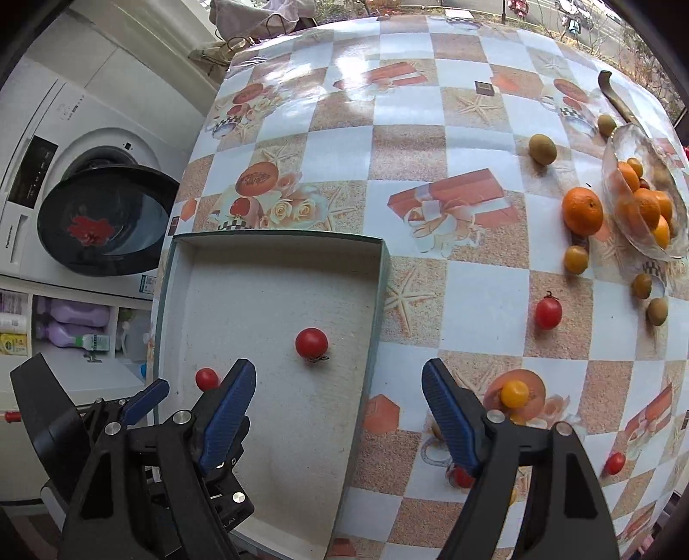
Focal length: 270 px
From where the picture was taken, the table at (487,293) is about 0.166 metres away.
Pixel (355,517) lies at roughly 0.171 metres from the camera.
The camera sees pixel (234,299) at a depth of 0.227 metres.
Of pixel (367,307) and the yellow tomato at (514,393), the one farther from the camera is pixel (367,307).
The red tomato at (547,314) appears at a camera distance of 0.136 metres.
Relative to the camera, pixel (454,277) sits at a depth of 0.175 metres.
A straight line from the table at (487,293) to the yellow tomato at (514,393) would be 0.073 metres long.
